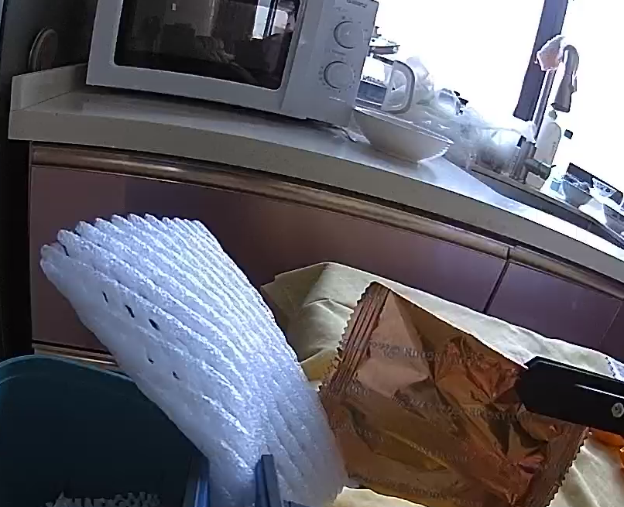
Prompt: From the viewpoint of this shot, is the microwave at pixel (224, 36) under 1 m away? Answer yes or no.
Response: Yes.

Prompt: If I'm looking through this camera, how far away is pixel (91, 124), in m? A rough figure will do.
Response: ~0.53 m.

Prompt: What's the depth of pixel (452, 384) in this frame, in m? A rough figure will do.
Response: ~0.17 m.

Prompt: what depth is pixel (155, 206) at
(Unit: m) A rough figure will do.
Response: ~0.60 m.

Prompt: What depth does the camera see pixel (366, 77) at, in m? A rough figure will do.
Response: ~1.08 m.

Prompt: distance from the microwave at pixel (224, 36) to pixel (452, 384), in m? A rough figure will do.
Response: ~0.69 m.

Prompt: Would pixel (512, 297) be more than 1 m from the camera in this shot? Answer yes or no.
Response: No.

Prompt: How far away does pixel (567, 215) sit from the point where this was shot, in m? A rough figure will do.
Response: ~1.26 m.

